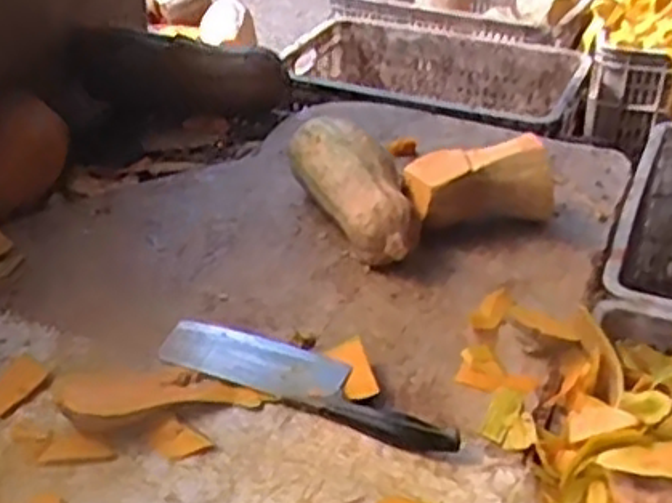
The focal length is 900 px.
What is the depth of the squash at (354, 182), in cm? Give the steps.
Edge pixels: (307, 120), (408, 253)
Physical size ≈ 19.1 cm
Apparent size = √((408 − 307)² + (253 − 120)²) = 167 px
Distance = focal length × physical size / apparent size = 900 × 19.1 / 167 = 102.9 cm
